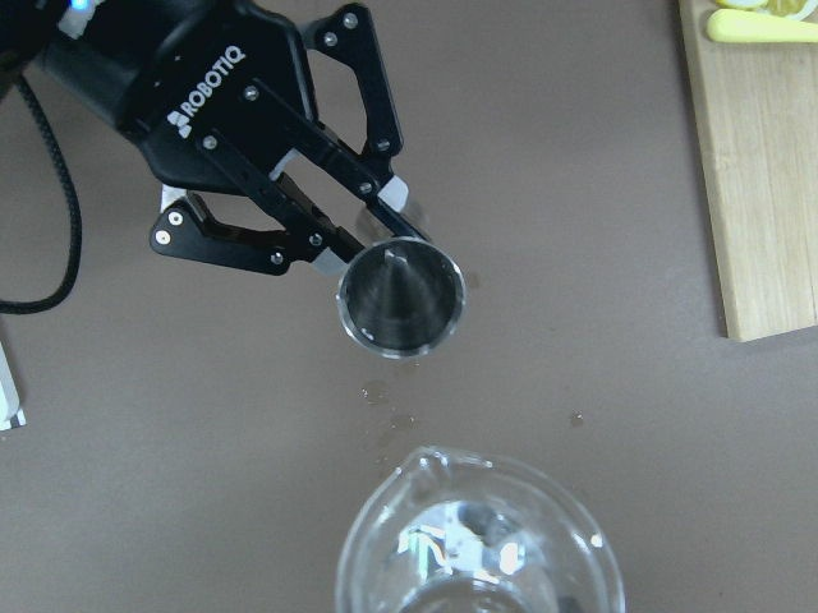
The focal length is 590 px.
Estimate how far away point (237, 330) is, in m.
0.470
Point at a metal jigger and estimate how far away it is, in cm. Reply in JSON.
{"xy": [401, 290], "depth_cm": 22.2}
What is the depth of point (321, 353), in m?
0.476
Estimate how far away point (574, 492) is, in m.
0.502
